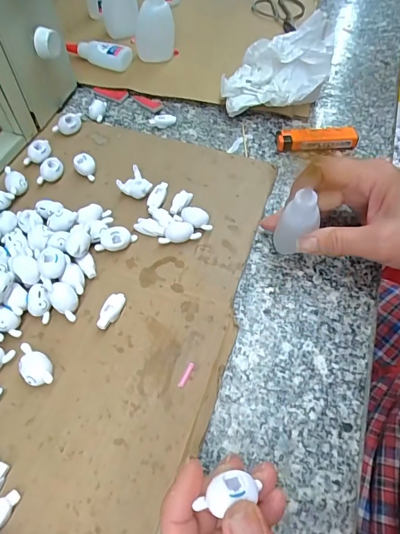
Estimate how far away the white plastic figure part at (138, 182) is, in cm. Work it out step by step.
Edge pixels: (132, 165), (152, 188)
Physical size ≈ 2.7 cm
Apparent size = √((152 − 132)² + (188 − 165)²) = 30 px
Focal length ≈ 380 px
Distance from the camera = focal length × physical size / apparent size = 380 × 2.7 / 30 = 34.2 cm
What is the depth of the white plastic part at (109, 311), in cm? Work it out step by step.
Edge pixels: (120, 293), (101, 330)
Physical size ≈ 3.1 cm
Apparent size = √((120 − 101)² + (330 − 293)²) = 42 px
Distance from the camera = focal length × physical size / apparent size = 380 × 3.1 / 42 = 28.0 cm
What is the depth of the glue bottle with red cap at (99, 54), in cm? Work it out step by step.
Edge pixels: (66, 45), (131, 61)
Physical size ≈ 8.1 cm
Apparent size = √((131 − 66)² + (61 − 45)²) = 67 px
Distance from the camera = focal length × physical size / apparent size = 380 × 8.1 / 67 = 45.9 cm
